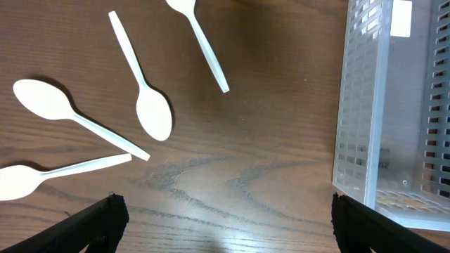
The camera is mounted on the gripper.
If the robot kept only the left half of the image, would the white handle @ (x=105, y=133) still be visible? Yes
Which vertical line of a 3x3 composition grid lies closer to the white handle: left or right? Left
